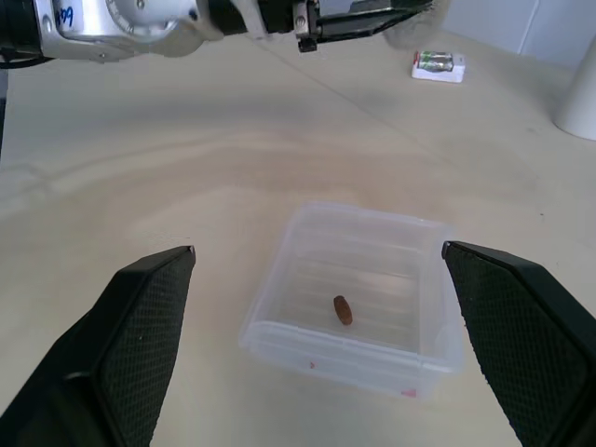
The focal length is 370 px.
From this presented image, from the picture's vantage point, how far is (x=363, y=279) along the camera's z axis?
26.1cm

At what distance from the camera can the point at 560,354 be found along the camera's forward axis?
0.060m

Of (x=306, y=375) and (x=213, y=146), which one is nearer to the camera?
(x=306, y=375)

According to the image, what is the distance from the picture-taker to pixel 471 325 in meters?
0.088

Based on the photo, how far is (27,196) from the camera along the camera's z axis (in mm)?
332

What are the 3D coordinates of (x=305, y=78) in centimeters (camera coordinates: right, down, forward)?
(2.0, -21.9, 56.1)

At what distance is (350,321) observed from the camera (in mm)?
229

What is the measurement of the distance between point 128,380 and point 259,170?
31.6 cm

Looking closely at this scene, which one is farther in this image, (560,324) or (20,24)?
(20,24)

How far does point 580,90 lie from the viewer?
1.408 feet

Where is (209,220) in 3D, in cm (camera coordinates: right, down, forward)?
(-6.9, -0.2, 30.9)

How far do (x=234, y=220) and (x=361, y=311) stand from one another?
0.431ft

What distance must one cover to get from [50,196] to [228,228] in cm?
17.3

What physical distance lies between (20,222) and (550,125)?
0.587m

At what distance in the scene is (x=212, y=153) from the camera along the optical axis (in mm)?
392

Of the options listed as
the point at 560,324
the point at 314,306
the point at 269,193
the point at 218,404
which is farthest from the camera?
the point at 269,193

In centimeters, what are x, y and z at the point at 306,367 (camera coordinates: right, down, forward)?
(0.8, 8.1, 20.5)

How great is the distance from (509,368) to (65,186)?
0.379 metres

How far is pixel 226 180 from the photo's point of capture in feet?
1.165

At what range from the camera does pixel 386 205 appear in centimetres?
32.9

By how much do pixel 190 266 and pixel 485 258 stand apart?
73mm

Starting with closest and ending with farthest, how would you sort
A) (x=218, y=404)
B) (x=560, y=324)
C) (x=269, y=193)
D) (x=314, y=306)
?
(x=560, y=324)
(x=218, y=404)
(x=314, y=306)
(x=269, y=193)

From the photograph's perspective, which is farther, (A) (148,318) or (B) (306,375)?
(B) (306,375)
